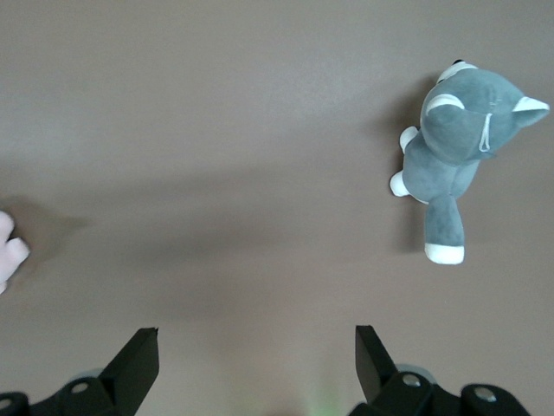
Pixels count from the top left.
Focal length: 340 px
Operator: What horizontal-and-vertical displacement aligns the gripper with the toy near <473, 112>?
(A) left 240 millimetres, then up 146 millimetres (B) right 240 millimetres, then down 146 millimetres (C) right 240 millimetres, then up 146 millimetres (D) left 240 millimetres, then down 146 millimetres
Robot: C
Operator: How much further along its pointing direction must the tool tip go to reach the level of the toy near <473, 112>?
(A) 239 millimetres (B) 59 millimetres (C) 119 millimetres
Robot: A
